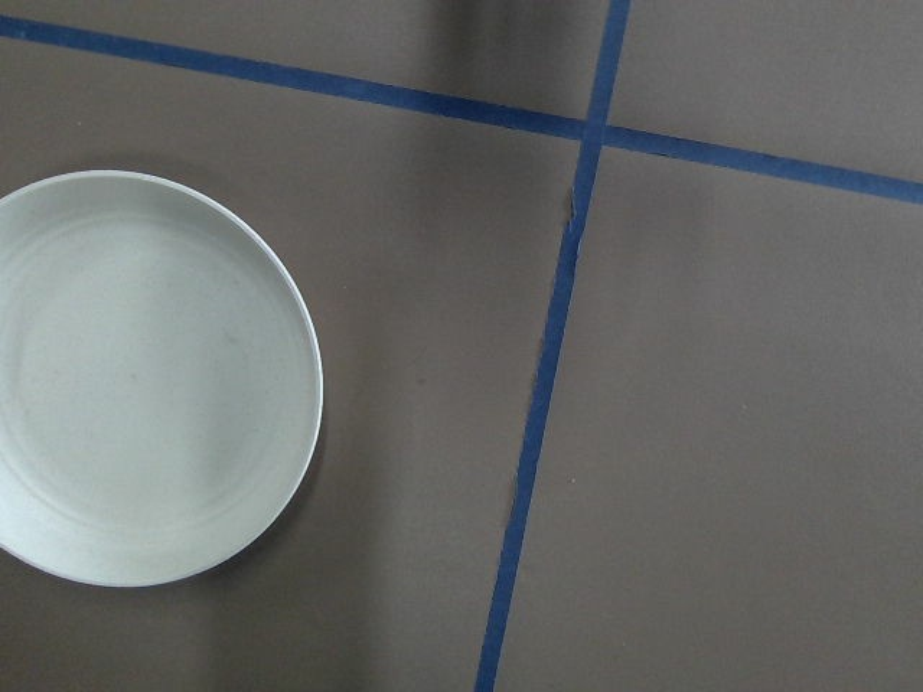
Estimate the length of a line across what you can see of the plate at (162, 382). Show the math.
Actual size ≈ 20.2 cm
Edge pixels: (161, 179), (161, 581)
Size in pixels = 581 - 179 = 402 px
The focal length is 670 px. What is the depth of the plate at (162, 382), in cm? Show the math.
Depth = focal length · actual size / size in pixels = 670 · 20.2 / 402 = 33.7 cm
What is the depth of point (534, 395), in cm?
34.6
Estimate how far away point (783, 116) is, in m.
0.330
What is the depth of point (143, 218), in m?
0.332
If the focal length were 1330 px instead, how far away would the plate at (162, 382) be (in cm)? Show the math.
Depth = focal length · actual size / size in pixels = 1330 · 20.2 / 402 = 66.8 cm
